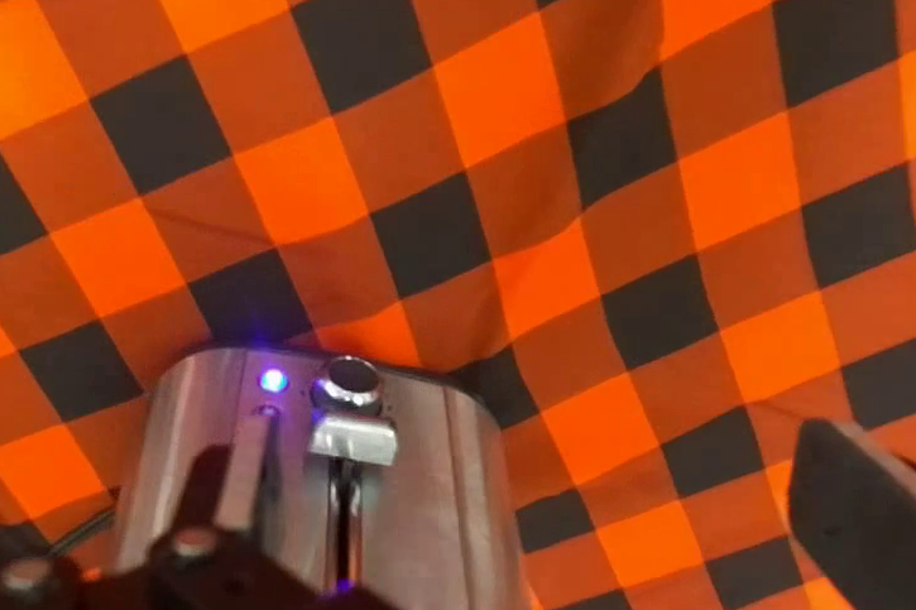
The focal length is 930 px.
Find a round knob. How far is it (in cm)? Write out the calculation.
Position in the image: (349, 378)
Opposite edges: (316, 380), (380, 387)
Size in the image = √((380 - 316)² + (387 - 380)²) = 64 px
Actual size ≈ 2.3 cm
Depth = focal length · actual size / size in the image = 930 · 2.3 / 64 = 33.4 cm
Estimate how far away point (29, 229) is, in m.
0.354
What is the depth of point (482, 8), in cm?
31.4
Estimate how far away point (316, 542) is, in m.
0.291
